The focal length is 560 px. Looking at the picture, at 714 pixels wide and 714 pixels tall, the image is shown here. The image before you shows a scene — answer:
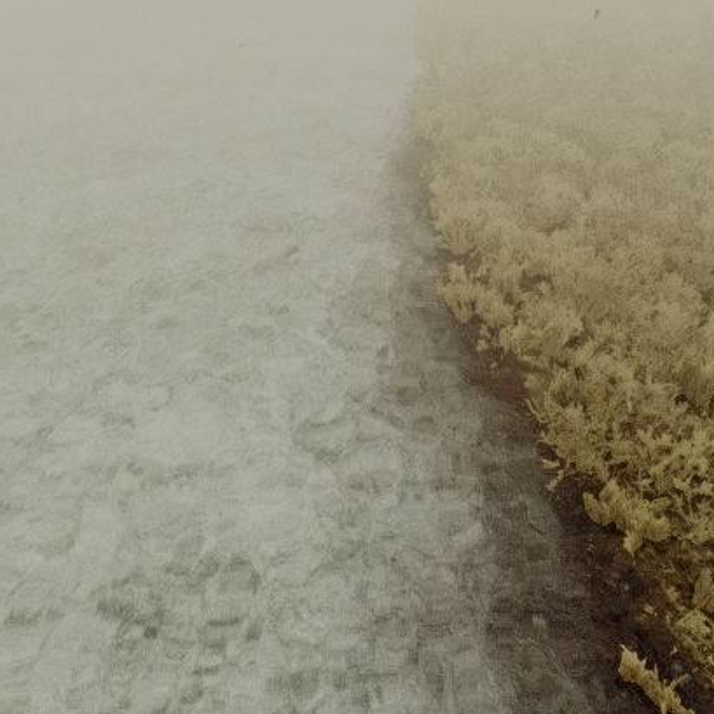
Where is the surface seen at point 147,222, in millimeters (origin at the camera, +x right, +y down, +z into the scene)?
(-2946, -1913, 7800)

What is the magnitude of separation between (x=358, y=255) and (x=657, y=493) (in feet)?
13.7

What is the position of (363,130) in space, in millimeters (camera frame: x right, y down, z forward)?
(139, -4369, 10473)

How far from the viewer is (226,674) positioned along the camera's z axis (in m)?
3.37

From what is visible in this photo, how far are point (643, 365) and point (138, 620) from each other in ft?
13.6

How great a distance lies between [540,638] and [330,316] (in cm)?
359

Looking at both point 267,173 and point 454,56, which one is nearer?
point 267,173

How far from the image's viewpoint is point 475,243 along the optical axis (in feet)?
21.0

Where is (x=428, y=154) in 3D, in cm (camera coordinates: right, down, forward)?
(119, -337, 906)

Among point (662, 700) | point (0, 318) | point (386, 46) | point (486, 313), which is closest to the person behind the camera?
point (662, 700)

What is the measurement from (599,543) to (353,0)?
27455 mm

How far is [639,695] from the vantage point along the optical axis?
9.88ft

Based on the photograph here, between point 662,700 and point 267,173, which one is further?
point 267,173

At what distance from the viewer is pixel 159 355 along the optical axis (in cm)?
557

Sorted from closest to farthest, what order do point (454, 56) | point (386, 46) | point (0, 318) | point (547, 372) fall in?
point (547, 372), point (0, 318), point (454, 56), point (386, 46)

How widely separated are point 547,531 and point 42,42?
23.2 meters

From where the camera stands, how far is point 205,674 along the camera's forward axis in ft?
11.1

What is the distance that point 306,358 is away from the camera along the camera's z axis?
213 inches

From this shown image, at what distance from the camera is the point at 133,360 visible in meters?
5.53

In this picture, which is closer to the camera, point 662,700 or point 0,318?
point 662,700

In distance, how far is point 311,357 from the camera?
5.44 metres

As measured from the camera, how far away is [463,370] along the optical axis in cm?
503

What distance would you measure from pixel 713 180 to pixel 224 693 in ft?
25.9
